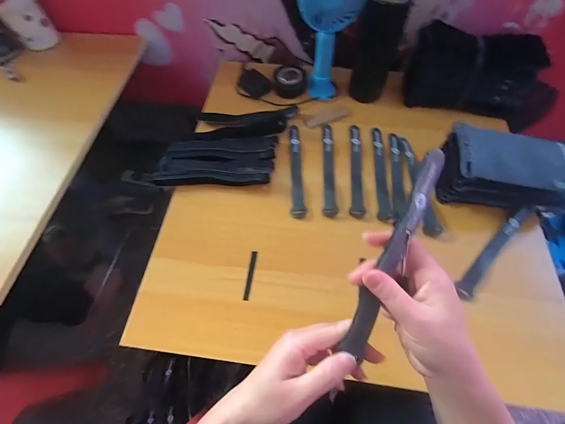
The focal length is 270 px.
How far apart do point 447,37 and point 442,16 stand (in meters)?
0.088

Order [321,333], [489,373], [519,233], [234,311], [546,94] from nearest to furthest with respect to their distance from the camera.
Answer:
[321,333]
[234,311]
[519,233]
[489,373]
[546,94]

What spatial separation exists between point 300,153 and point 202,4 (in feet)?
1.449

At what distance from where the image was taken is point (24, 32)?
67.3 cm

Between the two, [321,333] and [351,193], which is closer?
[321,333]

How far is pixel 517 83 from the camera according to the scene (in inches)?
21.36

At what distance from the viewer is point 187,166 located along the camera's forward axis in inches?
18.56

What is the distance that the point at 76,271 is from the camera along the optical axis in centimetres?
72.7

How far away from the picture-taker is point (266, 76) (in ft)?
1.984

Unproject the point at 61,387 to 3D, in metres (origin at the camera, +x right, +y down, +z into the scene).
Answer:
(-0.527, 0.420, 0.653)

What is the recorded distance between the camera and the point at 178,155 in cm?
47.9

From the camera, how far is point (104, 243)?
0.800 m

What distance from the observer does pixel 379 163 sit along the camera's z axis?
1.644 feet

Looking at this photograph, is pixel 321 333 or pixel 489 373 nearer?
pixel 321 333

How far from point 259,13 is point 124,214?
0.671m

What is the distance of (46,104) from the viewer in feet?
2.785

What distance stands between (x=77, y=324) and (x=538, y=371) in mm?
991

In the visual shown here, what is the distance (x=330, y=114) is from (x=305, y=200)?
225 millimetres

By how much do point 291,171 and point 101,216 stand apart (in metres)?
0.621

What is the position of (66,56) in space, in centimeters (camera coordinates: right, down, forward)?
(-60.3, -43.5, 76.3)

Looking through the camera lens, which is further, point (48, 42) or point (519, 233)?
point (48, 42)

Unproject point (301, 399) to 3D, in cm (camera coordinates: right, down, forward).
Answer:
(1.5, 14.9, 21.7)

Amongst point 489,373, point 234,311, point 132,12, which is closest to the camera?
point 234,311
